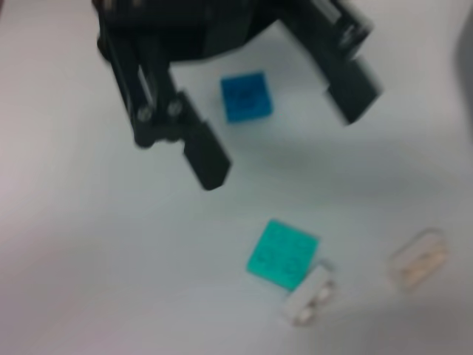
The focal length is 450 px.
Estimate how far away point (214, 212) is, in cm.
27.2
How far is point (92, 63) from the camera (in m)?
0.336
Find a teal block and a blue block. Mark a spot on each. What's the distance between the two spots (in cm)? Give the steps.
Teal block: at (283, 254), depth ≈ 24.8 cm
Blue block: at (247, 99), depth ≈ 29.5 cm
Difference in the image plane ≈ 9.6 cm
Depth difference = 29.5 − 24.8 = 4.7 cm
Straight-line distance = √(difference in the image plane² + depth difference²) = √(9.6² + 4.7²) = 10.7 cm
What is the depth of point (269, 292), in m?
0.247
